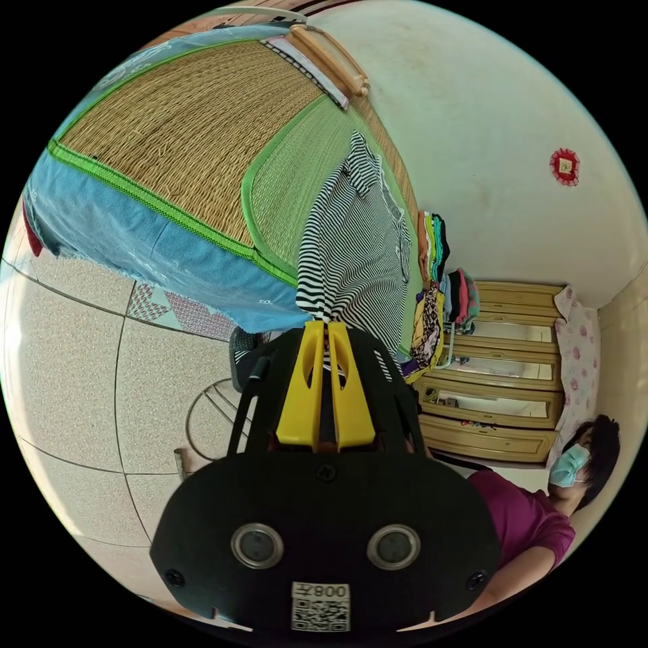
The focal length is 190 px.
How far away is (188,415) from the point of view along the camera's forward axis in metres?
0.636

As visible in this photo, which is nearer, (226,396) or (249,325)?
(249,325)

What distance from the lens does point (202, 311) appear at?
67.4 centimetres

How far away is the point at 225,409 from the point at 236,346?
31.7 cm

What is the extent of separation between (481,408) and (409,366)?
1.288 meters

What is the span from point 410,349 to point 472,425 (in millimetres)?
1475

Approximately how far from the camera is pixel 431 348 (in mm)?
1100

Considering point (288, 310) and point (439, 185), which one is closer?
point (288, 310)

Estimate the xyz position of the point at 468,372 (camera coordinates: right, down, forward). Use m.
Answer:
(1.538, 0.461, 1.661)

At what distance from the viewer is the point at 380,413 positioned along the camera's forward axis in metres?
0.069

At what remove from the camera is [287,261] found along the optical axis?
0.266m

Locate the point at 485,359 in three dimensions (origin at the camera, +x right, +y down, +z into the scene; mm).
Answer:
(1706, 312, 1565)

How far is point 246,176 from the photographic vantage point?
19.2 cm

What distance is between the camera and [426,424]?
5.714ft

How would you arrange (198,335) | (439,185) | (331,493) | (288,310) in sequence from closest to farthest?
1. (331,493)
2. (288,310)
3. (198,335)
4. (439,185)

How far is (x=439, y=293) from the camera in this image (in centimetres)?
124.7

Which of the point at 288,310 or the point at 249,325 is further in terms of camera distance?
the point at 249,325

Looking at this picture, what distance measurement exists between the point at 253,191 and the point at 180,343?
664mm

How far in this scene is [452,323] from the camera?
1.710 metres

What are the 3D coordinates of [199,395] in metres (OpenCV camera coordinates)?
(-0.538, 0.282, 0.677)

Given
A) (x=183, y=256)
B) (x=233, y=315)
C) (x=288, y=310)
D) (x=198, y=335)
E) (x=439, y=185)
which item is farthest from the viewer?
(x=439, y=185)

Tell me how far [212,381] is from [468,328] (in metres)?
2.279

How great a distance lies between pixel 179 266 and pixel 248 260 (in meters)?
0.094
